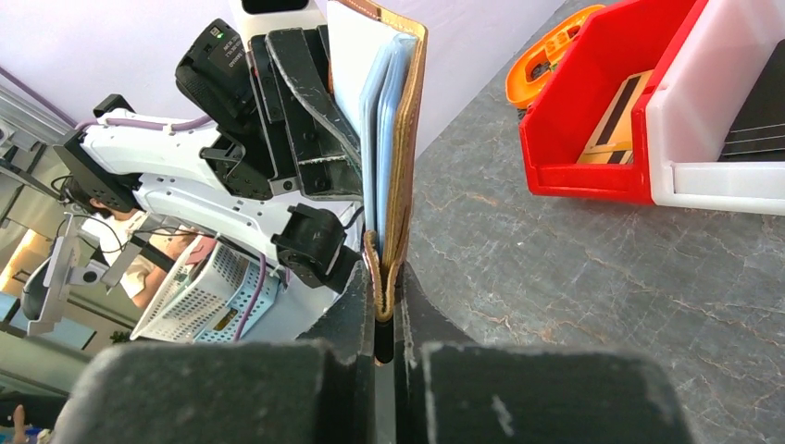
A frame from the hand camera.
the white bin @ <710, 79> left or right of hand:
right
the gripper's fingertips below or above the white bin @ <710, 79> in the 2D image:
below
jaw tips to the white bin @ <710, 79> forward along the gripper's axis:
16.3 cm
